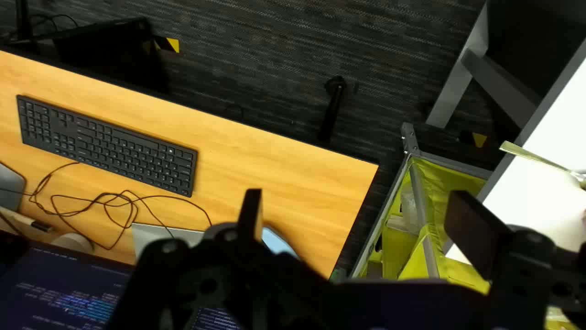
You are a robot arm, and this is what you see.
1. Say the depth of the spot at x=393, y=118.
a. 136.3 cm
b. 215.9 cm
a.
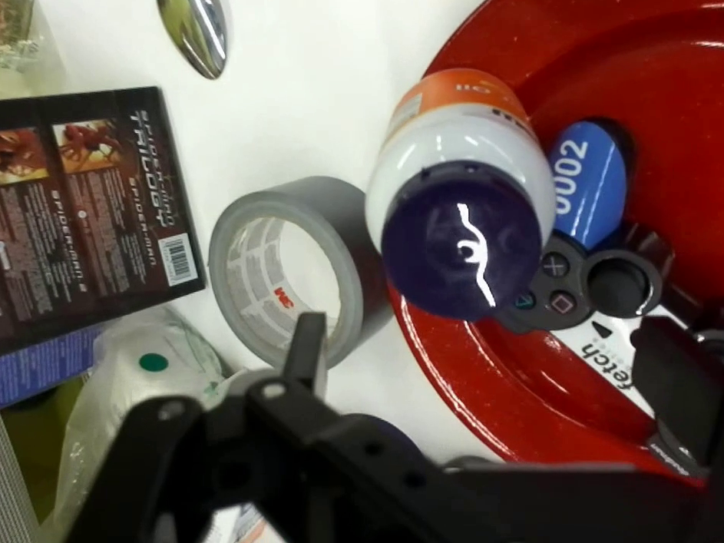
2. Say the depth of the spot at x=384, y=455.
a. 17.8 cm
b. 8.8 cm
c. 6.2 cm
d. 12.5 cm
b.
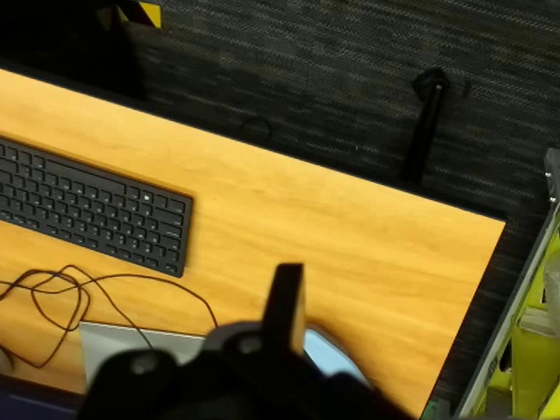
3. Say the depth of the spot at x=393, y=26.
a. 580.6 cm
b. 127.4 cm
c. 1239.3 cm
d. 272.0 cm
b.
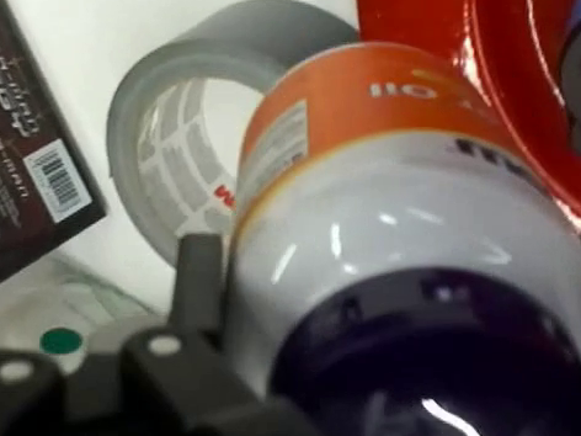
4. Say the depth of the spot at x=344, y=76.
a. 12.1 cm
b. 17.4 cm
b.
